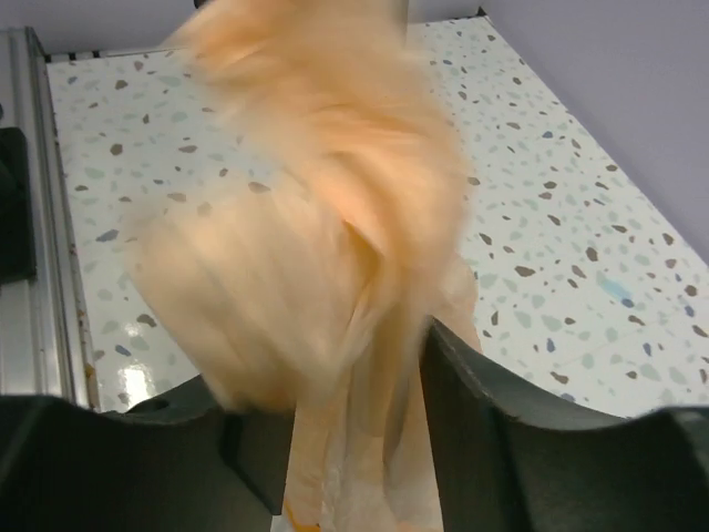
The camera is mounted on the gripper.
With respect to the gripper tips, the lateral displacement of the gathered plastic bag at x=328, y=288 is 8 millimeters to the left.
